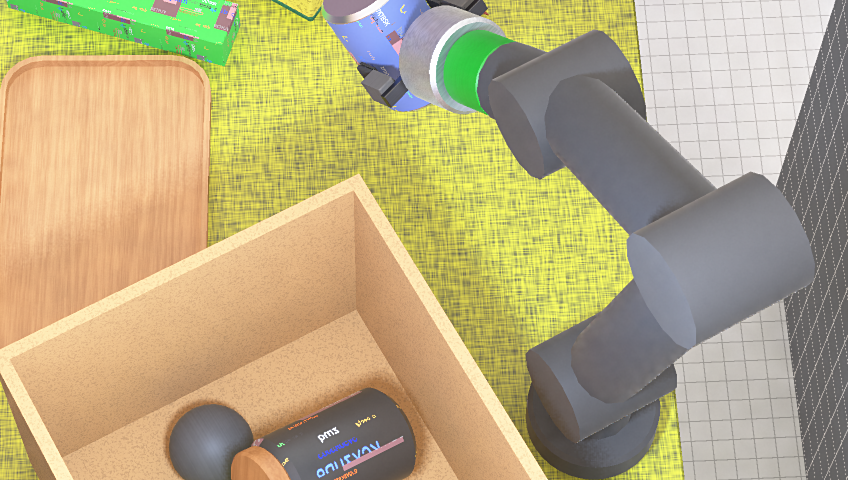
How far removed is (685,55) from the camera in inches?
123.24

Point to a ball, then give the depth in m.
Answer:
[208, 442], 1.891 m

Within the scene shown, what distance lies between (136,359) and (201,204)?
21.2 centimetres

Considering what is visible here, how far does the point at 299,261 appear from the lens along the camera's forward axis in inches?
73.78

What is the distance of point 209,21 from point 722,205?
70.5cm

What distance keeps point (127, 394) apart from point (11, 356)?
0.176 m

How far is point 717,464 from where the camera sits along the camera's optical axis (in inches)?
113.83

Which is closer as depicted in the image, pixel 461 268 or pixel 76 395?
pixel 76 395

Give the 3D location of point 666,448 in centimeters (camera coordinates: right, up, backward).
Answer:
(19.4, -16.7, -196.8)

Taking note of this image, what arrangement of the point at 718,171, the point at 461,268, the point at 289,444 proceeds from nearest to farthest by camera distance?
the point at 289,444 → the point at 461,268 → the point at 718,171

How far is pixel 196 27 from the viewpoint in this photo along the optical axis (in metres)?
2.085

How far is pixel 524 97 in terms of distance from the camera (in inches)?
69.24

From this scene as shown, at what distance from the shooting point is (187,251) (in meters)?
2.033

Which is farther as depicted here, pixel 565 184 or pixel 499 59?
pixel 565 184

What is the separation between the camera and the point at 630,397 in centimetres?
185.6

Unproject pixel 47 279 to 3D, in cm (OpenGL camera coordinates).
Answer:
(-30.9, -3.2, -202.0)

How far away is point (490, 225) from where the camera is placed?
2.051 m

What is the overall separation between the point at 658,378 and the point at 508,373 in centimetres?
17.2
